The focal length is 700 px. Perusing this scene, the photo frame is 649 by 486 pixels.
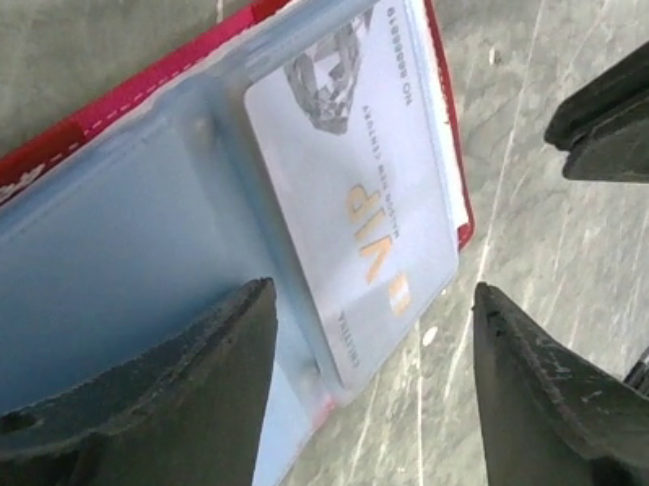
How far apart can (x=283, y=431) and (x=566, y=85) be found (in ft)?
0.629

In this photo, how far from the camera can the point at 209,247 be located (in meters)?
0.140

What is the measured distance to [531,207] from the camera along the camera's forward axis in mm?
276

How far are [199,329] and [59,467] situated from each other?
0.185 feet

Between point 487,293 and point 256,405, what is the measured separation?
0.048m

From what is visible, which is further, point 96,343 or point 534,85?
point 534,85

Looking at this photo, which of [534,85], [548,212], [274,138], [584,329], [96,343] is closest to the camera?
[96,343]

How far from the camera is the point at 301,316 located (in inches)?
6.53

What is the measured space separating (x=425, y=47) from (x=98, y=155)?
0.299ft

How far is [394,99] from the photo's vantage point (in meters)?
0.171

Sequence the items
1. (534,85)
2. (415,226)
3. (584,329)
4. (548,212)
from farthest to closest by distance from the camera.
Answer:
(584,329) → (548,212) → (534,85) → (415,226)

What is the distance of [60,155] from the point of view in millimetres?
119

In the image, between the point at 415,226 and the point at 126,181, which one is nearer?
the point at 126,181

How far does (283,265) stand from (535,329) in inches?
2.53

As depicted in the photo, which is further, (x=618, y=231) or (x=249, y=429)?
(x=618, y=231)

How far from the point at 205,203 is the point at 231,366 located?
39 millimetres

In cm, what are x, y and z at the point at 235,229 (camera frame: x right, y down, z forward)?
(-1.8, -0.3, 14.5)

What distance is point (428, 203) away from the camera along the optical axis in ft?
0.633

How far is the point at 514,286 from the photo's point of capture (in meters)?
0.281

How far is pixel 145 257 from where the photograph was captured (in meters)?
0.130

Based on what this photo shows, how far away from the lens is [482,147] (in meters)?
0.234

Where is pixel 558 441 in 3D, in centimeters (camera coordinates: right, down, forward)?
(2.3, 2.0, 6.8)

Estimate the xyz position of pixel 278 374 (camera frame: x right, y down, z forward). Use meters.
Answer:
(-0.010, 0.029, 0.161)
